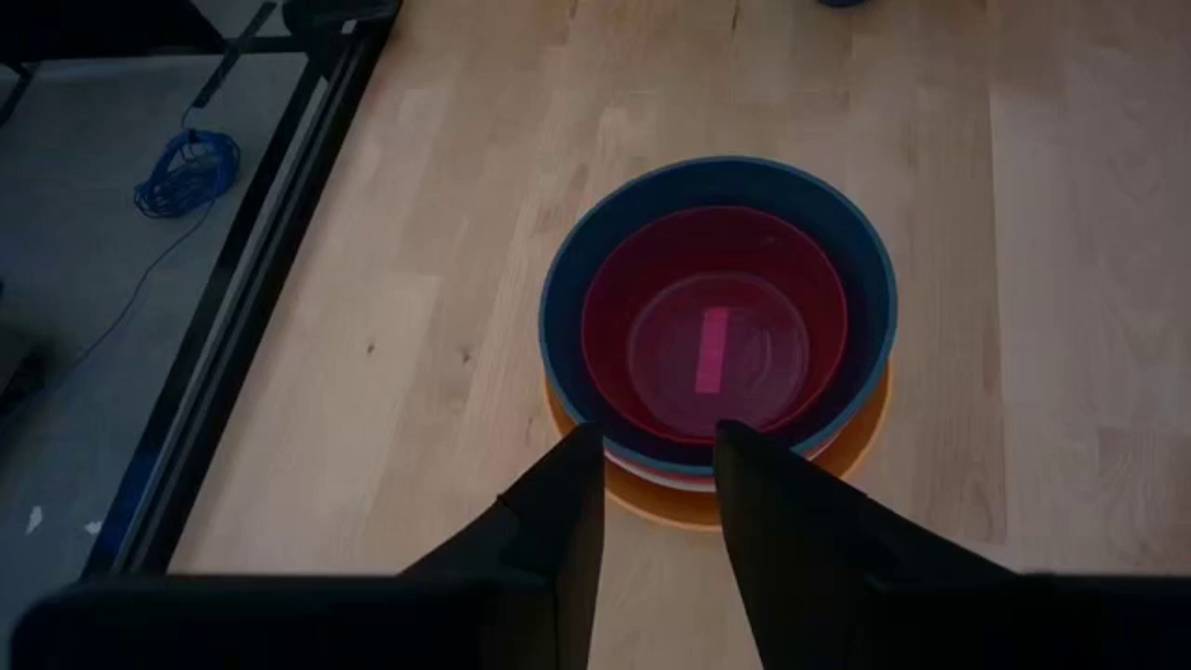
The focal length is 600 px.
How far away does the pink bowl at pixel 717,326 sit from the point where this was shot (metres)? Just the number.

0.320

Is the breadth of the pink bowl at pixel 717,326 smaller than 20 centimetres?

yes

